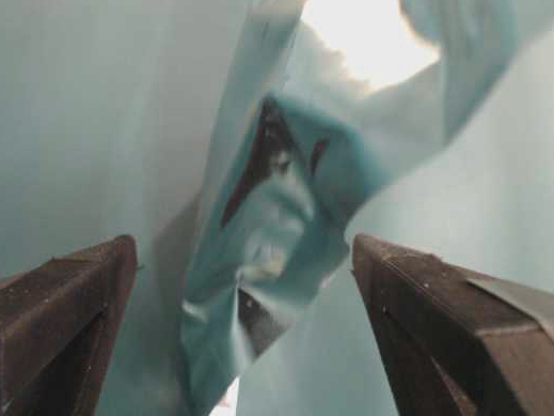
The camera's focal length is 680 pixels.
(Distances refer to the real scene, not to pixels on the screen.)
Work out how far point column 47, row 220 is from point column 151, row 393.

about 55 millimeters

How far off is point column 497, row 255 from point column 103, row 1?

about 145 millimeters

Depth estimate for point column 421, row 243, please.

about 198 millimeters

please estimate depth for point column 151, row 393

about 180 millimeters

